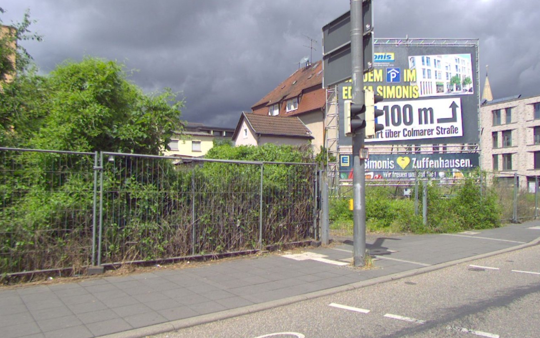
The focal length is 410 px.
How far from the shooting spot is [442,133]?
17.7 meters

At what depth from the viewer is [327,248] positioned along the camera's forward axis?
9.53 meters

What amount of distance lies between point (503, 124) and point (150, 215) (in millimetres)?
68043

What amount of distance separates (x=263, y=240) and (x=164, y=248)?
2.33m

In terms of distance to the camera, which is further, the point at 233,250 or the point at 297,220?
the point at 297,220

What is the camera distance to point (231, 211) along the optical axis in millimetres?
8566

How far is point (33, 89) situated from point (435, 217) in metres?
12.0

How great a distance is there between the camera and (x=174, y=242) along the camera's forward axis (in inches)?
300

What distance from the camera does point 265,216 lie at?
914 cm

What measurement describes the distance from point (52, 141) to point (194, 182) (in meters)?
2.76

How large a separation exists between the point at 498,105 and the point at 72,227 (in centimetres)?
7010

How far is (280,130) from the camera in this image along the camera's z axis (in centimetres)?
2957

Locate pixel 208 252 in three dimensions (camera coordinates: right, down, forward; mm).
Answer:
(-1213, 1583, 8032)

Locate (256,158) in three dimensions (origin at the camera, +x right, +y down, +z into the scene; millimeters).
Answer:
(-365, -242, 10735)

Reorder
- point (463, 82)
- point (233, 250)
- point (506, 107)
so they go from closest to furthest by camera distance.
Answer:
point (233, 250), point (463, 82), point (506, 107)

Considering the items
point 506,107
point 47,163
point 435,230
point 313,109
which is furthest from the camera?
point 506,107

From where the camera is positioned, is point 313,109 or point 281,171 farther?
point 313,109

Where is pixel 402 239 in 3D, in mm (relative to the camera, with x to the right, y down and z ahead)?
(3602, 1850, 11437)

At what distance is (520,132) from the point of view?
6197 cm

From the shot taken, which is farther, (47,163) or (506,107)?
(506,107)

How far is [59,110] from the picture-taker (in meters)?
7.23

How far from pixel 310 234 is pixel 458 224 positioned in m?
6.29

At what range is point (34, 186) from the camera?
7.29 metres
